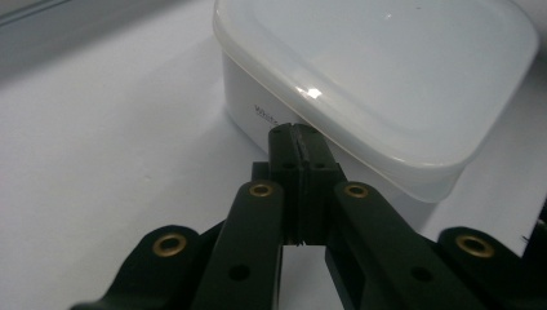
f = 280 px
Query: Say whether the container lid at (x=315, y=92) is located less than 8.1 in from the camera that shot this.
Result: Yes
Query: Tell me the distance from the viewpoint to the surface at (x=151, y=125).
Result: 6.0 in
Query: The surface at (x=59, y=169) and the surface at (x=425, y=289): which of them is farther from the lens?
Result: The surface at (x=59, y=169)
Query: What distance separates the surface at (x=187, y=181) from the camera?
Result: 5.5 in
